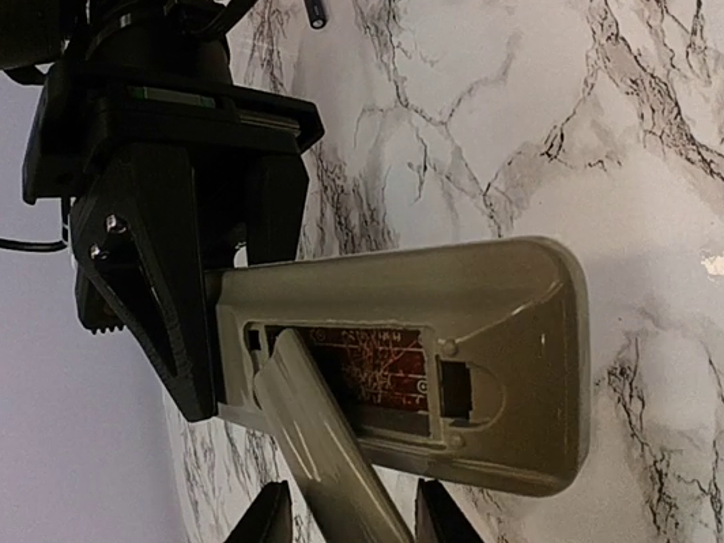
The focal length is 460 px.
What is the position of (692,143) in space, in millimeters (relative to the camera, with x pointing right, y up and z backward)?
(109, 41, -121)

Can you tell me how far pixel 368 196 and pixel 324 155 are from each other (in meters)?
0.05

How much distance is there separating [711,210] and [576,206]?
51 mm

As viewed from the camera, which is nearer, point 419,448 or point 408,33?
point 419,448

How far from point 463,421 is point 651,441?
4.07 inches

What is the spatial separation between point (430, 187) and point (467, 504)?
151 millimetres

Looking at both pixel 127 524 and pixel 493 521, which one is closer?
pixel 493 521

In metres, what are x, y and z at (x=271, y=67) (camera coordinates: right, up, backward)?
(-0.072, 0.163, -0.337)

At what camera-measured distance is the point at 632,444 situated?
0.447ft

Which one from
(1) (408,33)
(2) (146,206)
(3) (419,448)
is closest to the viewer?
(3) (419,448)

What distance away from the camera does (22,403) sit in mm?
486

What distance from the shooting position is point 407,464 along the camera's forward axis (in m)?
0.09

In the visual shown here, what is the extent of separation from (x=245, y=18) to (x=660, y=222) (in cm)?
39.8

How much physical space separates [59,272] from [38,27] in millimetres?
527

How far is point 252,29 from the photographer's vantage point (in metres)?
0.37

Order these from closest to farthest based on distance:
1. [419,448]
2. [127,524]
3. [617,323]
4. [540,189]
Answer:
[419,448] < [617,323] < [540,189] < [127,524]

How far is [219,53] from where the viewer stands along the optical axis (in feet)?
0.50

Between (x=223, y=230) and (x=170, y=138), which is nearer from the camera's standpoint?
(x=170, y=138)

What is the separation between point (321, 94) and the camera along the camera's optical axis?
11.13 inches

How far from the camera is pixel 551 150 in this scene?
163mm

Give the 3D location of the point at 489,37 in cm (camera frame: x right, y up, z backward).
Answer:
(5.8, 10.4, -18.2)

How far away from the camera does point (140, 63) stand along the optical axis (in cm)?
12.9

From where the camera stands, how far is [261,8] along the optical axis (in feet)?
1.17
